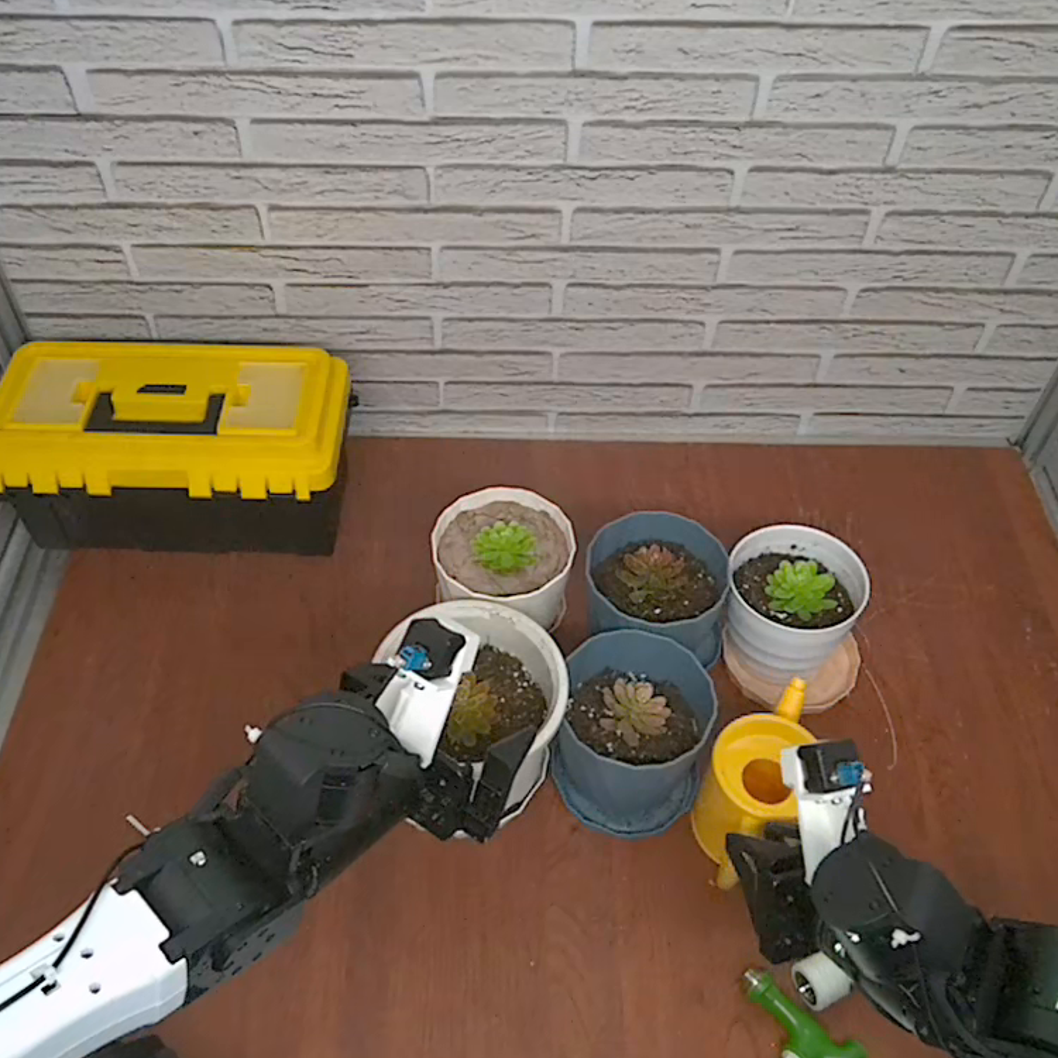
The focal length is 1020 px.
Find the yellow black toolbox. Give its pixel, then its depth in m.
(239, 450), 1.022 m
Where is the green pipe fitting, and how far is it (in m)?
(807, 1050), 0.794 m
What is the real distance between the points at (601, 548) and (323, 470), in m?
0.28
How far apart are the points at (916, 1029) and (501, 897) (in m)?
0.39
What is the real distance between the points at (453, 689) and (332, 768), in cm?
11.9
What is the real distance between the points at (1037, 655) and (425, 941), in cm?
68.1
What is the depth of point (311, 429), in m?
0.99
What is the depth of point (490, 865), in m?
0.91
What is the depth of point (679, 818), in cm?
91.9
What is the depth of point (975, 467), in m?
1.22
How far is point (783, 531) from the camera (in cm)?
99.5
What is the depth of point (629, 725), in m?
0.89
